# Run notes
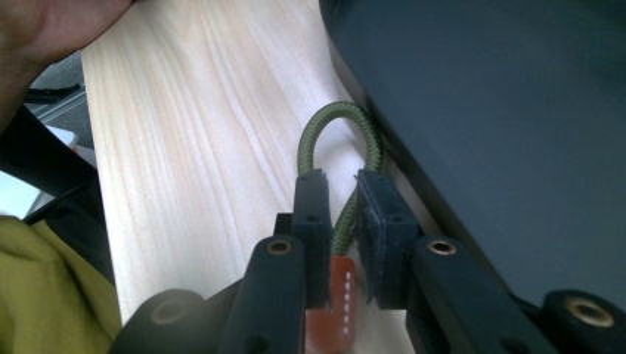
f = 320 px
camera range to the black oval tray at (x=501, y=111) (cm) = 13.6
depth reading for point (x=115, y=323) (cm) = 20.5
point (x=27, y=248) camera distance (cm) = 22.7
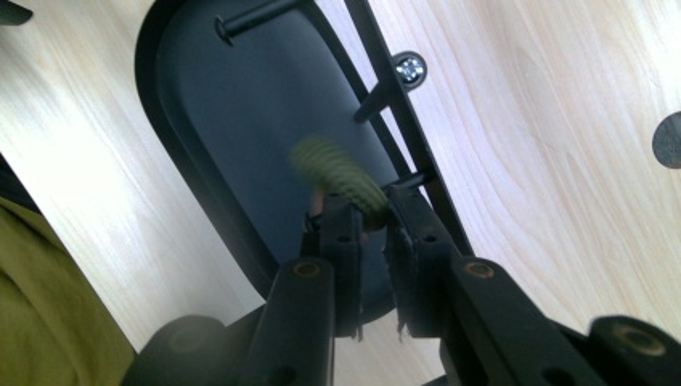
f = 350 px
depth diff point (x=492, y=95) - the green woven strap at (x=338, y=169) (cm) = 16.9
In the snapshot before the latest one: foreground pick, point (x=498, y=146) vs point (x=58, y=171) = point (x=498, y=146)
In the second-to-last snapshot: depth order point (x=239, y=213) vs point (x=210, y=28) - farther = point (x=210, y=28)
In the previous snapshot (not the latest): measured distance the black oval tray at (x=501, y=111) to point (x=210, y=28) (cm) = 16.5
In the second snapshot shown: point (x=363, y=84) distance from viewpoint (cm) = 28.2
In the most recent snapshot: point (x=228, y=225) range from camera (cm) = 29.7
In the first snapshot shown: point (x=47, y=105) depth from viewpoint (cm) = 100.2
